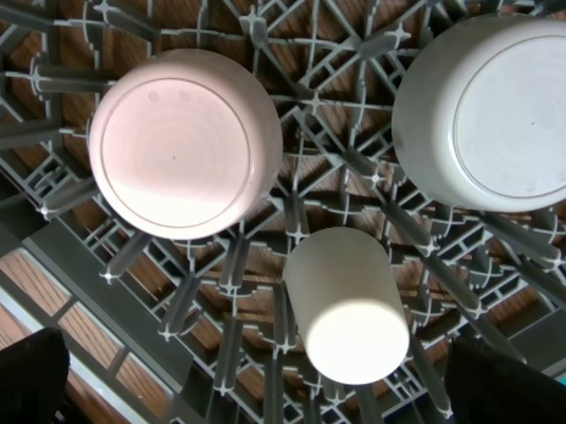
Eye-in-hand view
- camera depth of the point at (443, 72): 213 mm
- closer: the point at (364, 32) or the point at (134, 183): the point at (134, 183)
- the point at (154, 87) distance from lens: 197 mm
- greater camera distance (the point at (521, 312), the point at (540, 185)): the point at (521, 312)
